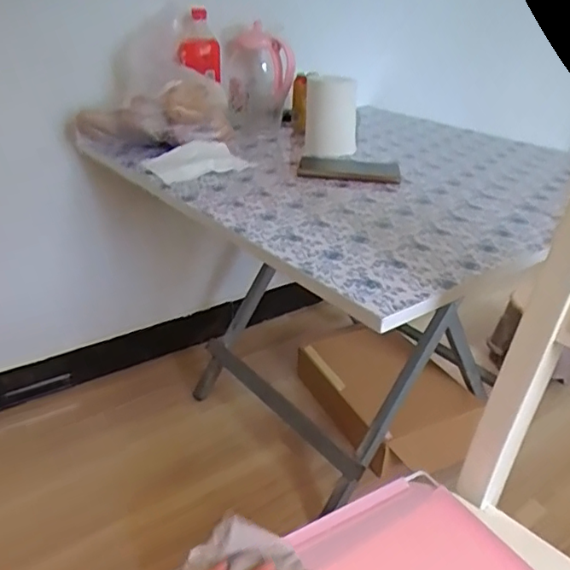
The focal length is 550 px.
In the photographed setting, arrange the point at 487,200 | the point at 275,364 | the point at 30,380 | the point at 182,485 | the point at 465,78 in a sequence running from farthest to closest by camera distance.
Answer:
the point at 465,78 → the point at 275,364 → the point at 30,380 → the point at 182,485 → the point at 487,200

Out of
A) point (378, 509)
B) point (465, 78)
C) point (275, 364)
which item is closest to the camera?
point (378, 509)

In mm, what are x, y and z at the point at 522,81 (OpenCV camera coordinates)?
(838, -718, 1946)

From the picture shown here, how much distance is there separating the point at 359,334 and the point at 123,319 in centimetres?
56.8

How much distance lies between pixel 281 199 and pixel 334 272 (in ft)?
0.808

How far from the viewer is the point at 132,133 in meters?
0.924

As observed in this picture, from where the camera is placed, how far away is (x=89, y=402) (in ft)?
4.162

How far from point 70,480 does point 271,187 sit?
697 millimetres

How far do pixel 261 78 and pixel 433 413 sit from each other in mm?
764

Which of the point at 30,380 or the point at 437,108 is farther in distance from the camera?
the point at 437,108

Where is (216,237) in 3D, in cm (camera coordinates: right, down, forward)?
(-14.9, -10.3, 119.7)

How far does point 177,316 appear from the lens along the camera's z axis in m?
1.366

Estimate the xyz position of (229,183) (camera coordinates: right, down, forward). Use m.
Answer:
(-0.084, -0.155, 0.843)

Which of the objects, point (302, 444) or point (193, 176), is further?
point (302, 444)

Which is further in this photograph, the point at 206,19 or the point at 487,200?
the point at 206,19

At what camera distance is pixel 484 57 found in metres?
1.853

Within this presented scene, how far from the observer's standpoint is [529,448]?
1.135 metres

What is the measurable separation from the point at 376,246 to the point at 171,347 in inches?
35.78

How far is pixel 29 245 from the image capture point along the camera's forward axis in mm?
884

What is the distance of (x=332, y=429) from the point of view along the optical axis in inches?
53.44

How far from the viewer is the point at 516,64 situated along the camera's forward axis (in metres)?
1.911

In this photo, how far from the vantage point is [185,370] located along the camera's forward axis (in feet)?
4.520

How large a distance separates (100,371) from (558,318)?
43.66 inches
